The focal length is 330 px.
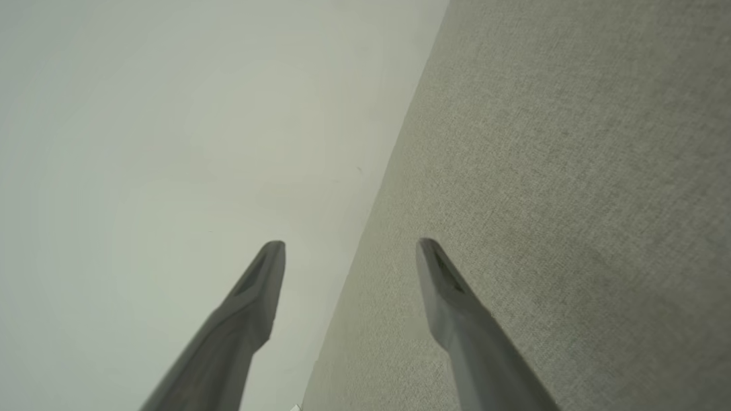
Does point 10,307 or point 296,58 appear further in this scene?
point 10,307

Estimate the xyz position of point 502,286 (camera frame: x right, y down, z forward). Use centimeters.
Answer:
(7.5, 4.4, 17.7)

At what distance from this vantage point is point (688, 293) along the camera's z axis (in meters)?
0.10

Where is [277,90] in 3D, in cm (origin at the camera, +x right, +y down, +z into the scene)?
(-14.1, -18.2, 54.3)

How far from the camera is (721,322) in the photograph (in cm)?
9.4

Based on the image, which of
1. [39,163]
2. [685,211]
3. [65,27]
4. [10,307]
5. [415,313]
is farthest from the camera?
[10,307]

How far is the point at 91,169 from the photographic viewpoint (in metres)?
0.55

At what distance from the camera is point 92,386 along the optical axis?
2.600 ft

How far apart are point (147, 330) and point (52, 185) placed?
1.234 feet

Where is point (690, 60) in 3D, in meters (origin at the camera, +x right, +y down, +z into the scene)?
(0.118, -0.053, 0.119)

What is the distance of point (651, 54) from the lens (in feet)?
0.44

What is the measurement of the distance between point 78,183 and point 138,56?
25.3 cm

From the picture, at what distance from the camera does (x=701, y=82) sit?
11.4 centimetres

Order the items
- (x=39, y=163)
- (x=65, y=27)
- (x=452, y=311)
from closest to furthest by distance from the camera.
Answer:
1. (x=452, y=311)
2. (x=65, y=27)
3. (x=39, y=163)

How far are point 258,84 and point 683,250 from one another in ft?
1.80

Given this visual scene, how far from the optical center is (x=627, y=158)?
0.13 metres

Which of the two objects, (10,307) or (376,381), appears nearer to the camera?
(376,381)

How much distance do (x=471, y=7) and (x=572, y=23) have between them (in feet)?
0.46

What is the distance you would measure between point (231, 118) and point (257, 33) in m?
0.14

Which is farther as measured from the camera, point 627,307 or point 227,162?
point 227,162

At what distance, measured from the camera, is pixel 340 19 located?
510 mm

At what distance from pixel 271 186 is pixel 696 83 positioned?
577 mm

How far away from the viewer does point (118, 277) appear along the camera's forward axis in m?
0.66
